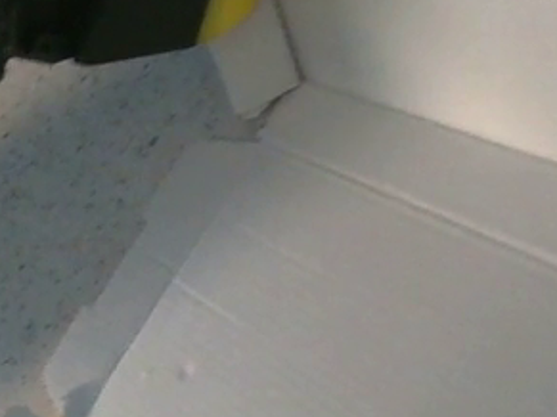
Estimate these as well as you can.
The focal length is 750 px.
Relative to the camera, the surface at (127, 322) sits at a depth of 27.7 cm.
The distance between the lens and the surface at (475, 226) is 22.7 cm.
In this photo, of the surface at (140, 125) and the surface at (360, 322), the one closer to the camera is the surface at (360, 322).
As the crow flies, the surface at (113, 163) to the surface at (475, 226) is 15.9 cm.
Measured from the camera, the surface at (215, 35) is 24.0 cm away.
The distance of the surface at (360, 322) from the surface at (140, 125) is about 14.1 cm.
